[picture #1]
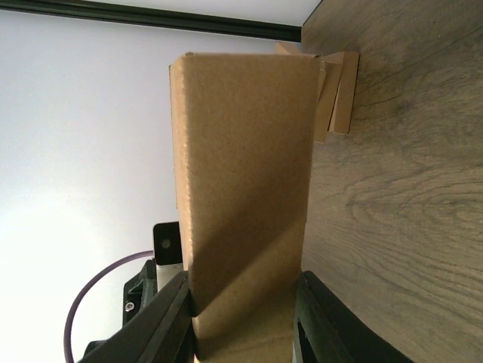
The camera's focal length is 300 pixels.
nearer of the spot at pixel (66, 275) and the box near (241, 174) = the box near (241, 174)
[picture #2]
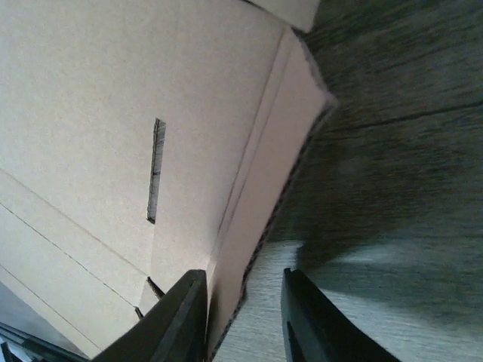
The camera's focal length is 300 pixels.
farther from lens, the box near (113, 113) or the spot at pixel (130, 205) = the spot at pixel (130, 205)
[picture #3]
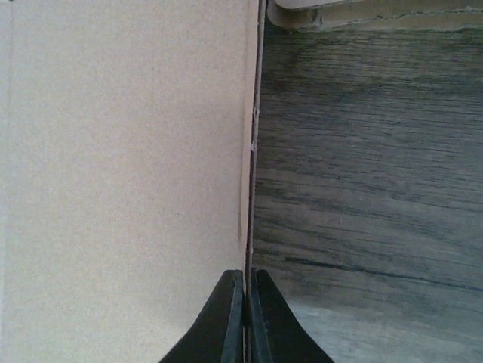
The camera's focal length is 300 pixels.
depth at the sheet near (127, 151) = 0.155 m
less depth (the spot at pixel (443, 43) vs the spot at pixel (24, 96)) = the spot at pixel (443, 43)
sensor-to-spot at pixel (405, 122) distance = 0.121 m
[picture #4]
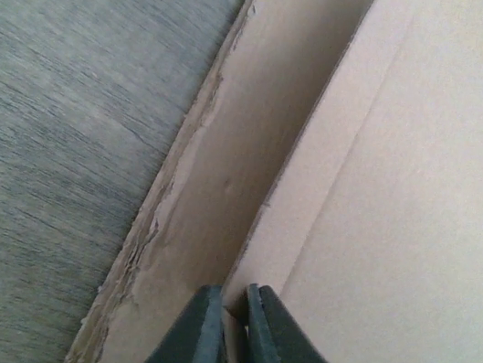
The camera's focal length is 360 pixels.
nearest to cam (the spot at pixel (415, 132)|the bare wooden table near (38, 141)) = the bare wooden table near (38, 141)
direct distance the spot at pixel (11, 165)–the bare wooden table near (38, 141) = 0.010 m
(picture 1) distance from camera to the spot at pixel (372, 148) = 0.451 m
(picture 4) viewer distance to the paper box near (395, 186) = 0.172 m
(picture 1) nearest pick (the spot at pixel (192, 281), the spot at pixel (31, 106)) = the spot at pixel (192, 281)
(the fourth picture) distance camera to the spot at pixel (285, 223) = 0.115 m
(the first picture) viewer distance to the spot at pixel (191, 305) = 0.083 m
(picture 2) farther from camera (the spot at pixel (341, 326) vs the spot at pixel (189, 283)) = the spot at pixel (189, 283)
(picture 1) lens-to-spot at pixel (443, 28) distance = 0.329 m
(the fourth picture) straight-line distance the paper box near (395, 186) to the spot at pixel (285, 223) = 0.082 m
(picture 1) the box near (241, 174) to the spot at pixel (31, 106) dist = 0.770 m
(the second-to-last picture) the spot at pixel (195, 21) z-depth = 0.147 m
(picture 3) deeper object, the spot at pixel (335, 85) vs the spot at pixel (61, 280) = the spot at pixel (61, 280)
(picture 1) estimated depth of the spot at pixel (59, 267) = 0.670 m
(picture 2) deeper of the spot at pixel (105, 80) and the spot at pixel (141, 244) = the spot at pixel (141, 244)
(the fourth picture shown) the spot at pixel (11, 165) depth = 0.096 m
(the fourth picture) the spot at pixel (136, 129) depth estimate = 0.118 m
